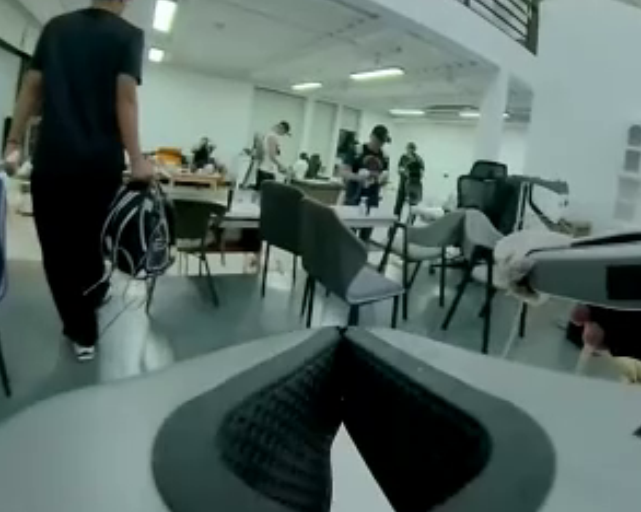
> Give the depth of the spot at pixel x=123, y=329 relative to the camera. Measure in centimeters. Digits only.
177.9
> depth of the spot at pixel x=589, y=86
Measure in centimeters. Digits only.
321.8
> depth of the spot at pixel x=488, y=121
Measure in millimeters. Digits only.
3756
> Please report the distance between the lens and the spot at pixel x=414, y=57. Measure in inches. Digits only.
174.0
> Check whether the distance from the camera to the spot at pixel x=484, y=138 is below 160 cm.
No
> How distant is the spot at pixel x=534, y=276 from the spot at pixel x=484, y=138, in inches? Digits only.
175.1
